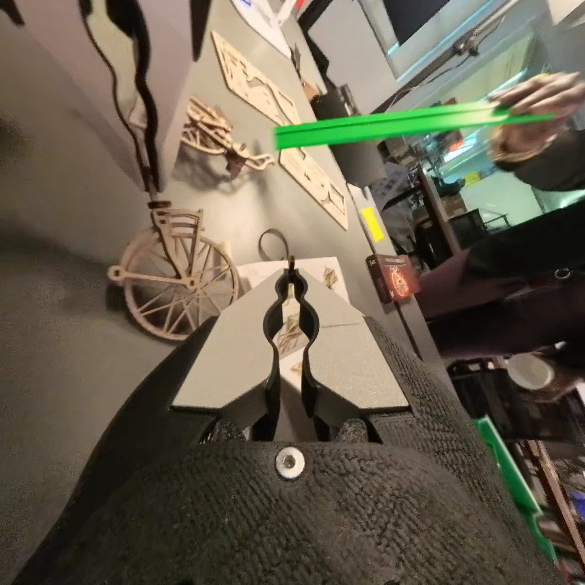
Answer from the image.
| Euclidean the surface at column 579, row 513–the surface at column 558, row 458 | 44cm |
| the surface at column 220, row 359 depth (from camera) | 8cm |
| real distance the surface at column 540, row 541 to the surface at column 217, row 406 | 49cm |
| the surface at column 545, row 0 observed depth | 319cm |
